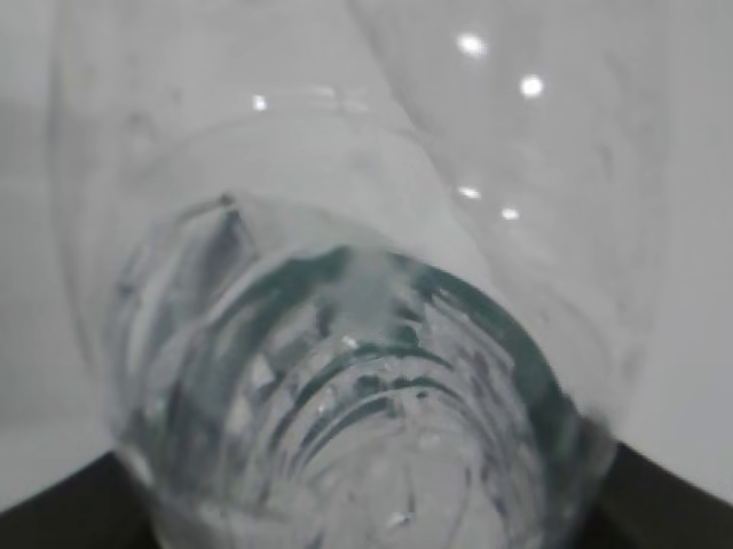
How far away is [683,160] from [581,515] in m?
0.372

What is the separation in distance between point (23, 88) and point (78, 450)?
6.61 inches

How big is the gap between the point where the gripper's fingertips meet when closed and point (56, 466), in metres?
0.121

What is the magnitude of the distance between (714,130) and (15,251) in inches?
15.69

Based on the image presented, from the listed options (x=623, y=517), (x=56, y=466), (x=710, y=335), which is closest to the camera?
(x=623, y=517)

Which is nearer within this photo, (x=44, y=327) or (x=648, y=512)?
(x=648, y=512)

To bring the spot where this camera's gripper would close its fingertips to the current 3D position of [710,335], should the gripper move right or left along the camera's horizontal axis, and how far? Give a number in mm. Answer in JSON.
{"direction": "right", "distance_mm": 224}

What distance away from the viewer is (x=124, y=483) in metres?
0.072

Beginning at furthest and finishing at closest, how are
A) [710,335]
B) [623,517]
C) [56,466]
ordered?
[710,335], [56,466], [623,517]

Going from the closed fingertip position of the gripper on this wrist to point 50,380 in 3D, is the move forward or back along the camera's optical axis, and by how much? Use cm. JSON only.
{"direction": "forward", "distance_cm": 7.2}

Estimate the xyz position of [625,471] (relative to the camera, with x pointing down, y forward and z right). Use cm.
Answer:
(2.9, 7.5, 3.4)

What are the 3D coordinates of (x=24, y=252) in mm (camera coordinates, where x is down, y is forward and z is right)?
(-1, 213, -129)

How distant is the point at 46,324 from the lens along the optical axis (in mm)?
203

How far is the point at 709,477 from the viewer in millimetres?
369

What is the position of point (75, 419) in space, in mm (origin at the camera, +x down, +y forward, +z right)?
(56, 191, -99)

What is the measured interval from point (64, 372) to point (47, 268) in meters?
0.043

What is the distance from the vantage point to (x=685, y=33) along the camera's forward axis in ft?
1.239

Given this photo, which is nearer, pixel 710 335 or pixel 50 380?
pixel 50 380

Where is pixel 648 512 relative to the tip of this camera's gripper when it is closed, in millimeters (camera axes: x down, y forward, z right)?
(4, -57, 33)

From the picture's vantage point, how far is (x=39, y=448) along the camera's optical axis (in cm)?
17.9

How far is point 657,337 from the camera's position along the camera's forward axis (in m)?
0.391

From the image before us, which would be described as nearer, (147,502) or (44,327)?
(147,502)

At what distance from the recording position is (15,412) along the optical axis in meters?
0.180

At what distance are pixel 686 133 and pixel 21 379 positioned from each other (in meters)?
0.397

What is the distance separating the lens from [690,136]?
37.7 cm

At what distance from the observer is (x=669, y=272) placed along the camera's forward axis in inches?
15.17

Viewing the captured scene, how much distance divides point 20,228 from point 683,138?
38.6 centimetres
